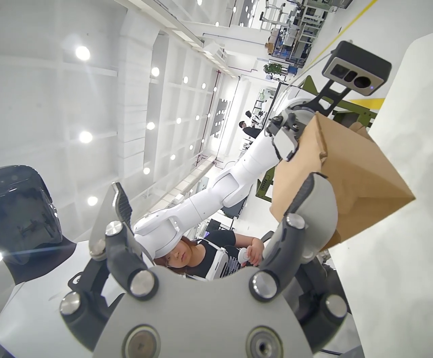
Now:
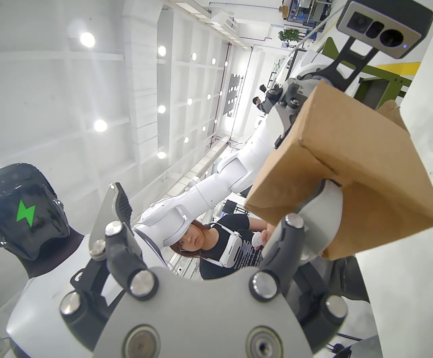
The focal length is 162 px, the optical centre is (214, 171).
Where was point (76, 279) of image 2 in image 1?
[74, 282]
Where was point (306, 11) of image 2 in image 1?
[289, 48]
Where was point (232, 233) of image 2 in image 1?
[218, 249]
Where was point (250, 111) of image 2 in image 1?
[236, 133]
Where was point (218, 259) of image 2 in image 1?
[204, 276]
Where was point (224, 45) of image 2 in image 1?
[214, 72]
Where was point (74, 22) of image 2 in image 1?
[71, 35]
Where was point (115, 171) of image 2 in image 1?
[95, 185]
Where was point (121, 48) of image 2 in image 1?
[116, 65]
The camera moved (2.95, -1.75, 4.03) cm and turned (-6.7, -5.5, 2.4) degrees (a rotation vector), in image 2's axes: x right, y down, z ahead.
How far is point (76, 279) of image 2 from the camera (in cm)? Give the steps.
In image 1: (74, 282)
Lens distortion: too large to triangulate
Depth by eye ≈ 24.9 cm
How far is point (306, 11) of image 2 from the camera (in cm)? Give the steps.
In image 1: (289, 48)
Lens distortion: too large to triangulate
Depth by eye ≈ 250.4 cm
